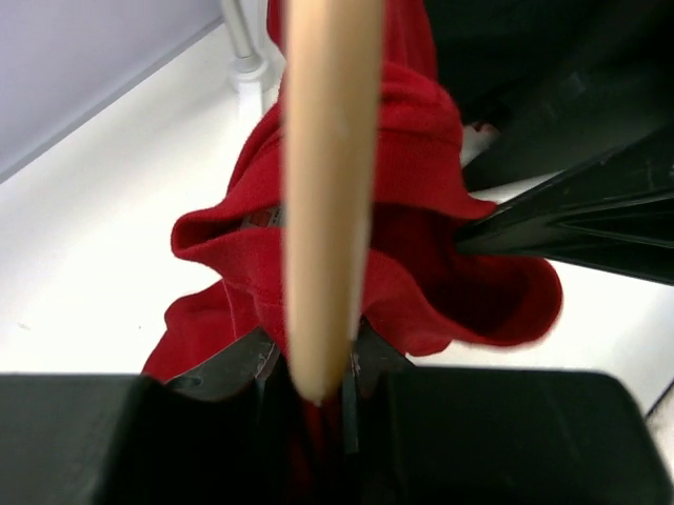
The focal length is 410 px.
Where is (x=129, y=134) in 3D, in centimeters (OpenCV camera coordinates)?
(-26.7, -16.4, 53.6)

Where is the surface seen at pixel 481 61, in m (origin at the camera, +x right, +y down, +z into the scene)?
(0.140, -0.186, 0.383)

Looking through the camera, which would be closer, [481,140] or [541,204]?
[541,204]

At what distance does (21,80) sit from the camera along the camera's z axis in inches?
19.34

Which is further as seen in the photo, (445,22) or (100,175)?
(100,175)

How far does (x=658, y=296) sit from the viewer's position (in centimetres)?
41.6

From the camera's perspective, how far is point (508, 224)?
132 mm

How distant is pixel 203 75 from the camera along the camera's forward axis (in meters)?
0.561

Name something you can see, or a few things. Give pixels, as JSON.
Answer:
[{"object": "pale wooden hanger", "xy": [321, 189]}]

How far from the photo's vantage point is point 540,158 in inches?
5.53

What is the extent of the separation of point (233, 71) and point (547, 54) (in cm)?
36.2

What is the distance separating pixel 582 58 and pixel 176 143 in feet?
1.633

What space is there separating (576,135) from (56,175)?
588mm

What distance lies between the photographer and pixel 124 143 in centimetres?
53.0

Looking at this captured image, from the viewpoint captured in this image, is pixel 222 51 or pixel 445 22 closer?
pixel 445 22

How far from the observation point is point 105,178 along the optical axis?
51.4 cm

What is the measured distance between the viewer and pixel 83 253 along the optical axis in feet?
1.574

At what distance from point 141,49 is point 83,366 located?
428 millimetres
